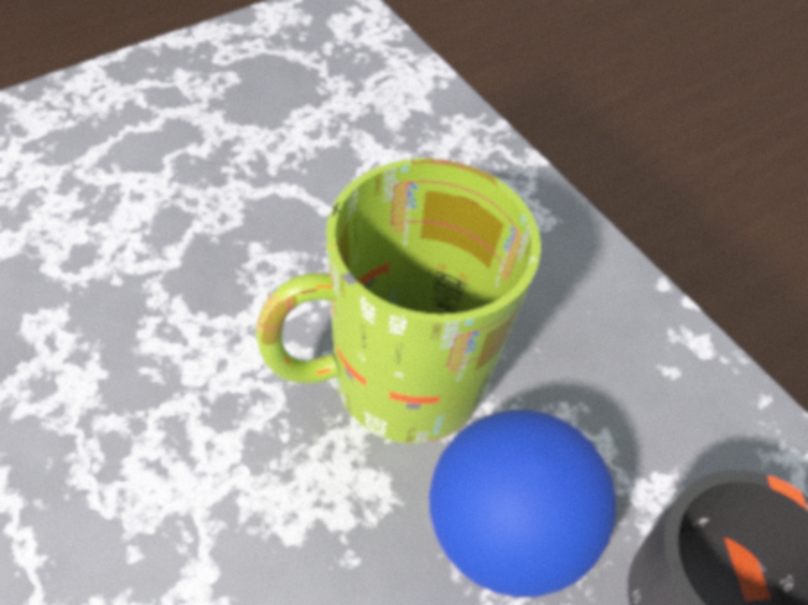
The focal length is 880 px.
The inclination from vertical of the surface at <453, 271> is 3 degrees.
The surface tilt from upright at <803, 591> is 1 degree.
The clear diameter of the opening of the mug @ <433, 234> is 7 centimetres.
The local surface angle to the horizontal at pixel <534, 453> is 7 degrees.
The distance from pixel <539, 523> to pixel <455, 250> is 12 centimetres.
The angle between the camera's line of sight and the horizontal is 53 degrees.
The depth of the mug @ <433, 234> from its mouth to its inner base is 9 centimetres.
